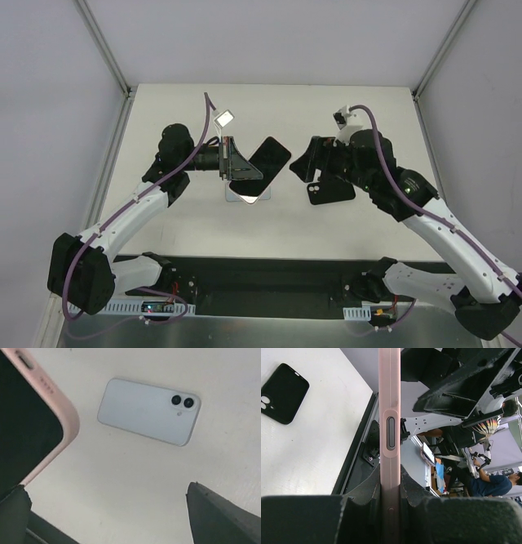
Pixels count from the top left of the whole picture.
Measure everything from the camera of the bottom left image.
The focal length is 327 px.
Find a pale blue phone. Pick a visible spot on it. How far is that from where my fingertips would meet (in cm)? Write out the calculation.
Where the fingertips would meet: at (107, 491), depth: about 14.9 cm
Pale blue phone: at (149, 411), depth: about 45.6 cm
Ahead = object depth - fingertip depth = 45.6 - 14.9 = 30.7 cm
Right of the fingertips: about 5.5 cm
Down from the fingertips: about -7.6 cm
Distance = sqrt(ahead^2 + right^2 + down^2) = sqrt(30.7^2 + 5.5^2 + (-7.6)^2) = 32.1 cm
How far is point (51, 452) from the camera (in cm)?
16.0
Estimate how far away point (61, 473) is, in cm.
52.0
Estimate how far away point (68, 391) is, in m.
0.536
